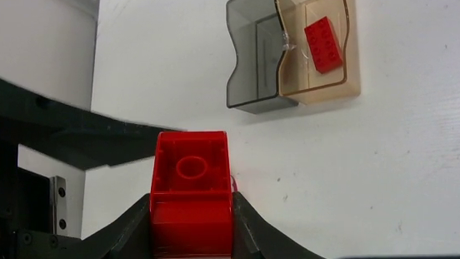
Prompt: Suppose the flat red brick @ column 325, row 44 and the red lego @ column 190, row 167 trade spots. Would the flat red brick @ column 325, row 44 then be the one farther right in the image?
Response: no

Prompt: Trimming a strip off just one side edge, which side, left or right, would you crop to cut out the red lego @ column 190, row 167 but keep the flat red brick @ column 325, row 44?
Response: left

